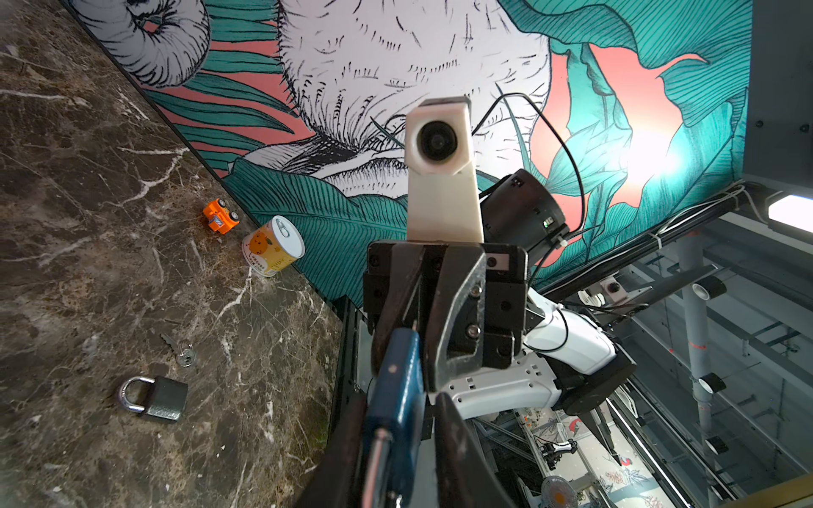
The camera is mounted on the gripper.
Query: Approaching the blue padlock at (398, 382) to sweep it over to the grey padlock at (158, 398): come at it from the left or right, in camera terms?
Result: right
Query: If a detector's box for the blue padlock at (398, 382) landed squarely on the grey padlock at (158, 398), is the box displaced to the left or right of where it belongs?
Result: left
